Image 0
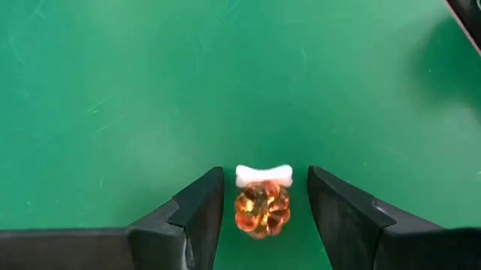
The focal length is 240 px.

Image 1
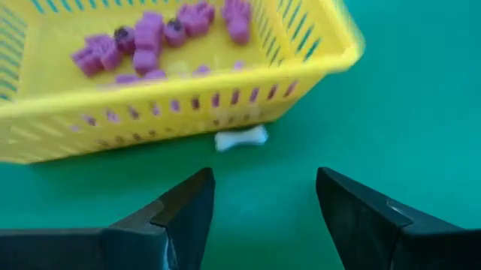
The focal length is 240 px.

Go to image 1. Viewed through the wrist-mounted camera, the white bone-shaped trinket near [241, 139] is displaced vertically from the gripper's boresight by 1 cm up.
